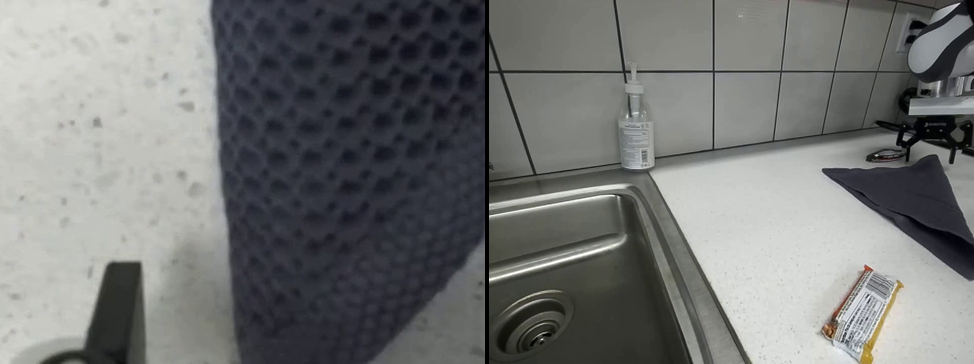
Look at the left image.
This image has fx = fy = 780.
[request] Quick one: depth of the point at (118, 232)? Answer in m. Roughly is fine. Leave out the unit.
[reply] 0.18
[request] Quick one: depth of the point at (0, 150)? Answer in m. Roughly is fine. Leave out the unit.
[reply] 0.18
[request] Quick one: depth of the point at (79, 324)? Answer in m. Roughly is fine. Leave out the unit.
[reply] 0.19
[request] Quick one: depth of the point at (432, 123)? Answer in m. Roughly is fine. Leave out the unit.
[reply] 0.15
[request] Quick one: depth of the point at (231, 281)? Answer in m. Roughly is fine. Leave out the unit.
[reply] 0.18
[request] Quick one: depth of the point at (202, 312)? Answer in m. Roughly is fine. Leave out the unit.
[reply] 0.19
